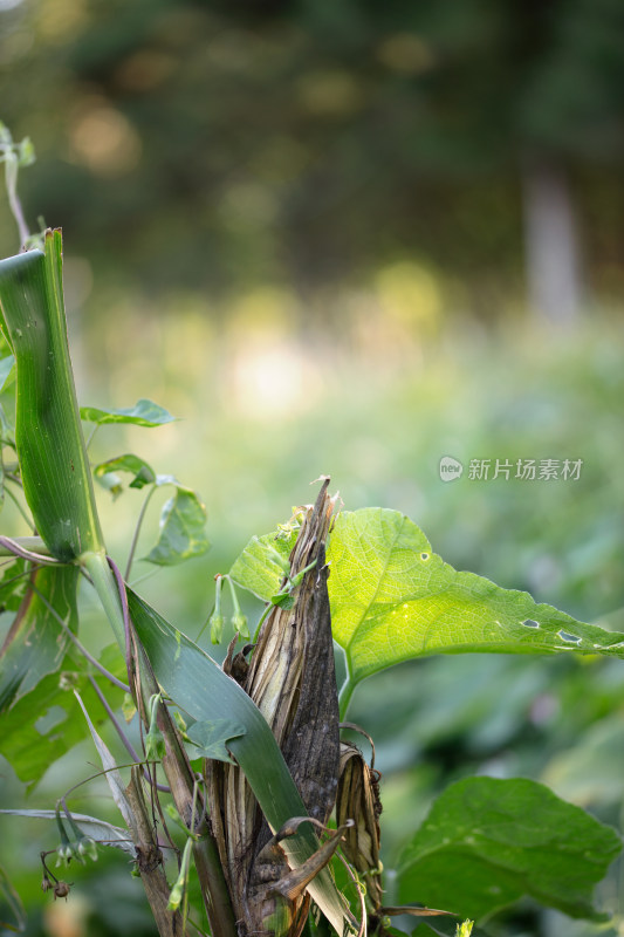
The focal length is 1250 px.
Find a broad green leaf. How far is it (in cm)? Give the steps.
Pixel: (506, 850)
Edge pixels: (403, 853), (621, 848)
Size in the image = sqrt((621 - 403)^2 + (853 - 848)^2) = 218 px
True size ≈ 13.3 cm
Depth = focal length * true size / size in the image = 1250 * 13.3 / 218 = 76.3 cm
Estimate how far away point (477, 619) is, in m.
0.630
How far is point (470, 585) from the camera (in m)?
0.615
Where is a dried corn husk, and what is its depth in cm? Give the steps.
Pixel: (363, 816)
Edge pixels: (349, 743), (374, 911)
Size in the image = sqrt((374 - 349)^2 + (911 - 743)^2) = 170 px
True size ≈ 8.4 cm
Depth = focal length * true size / size in the image = 1250 * 8.4 / 170 = 61.8 cm
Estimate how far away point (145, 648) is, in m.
0.581
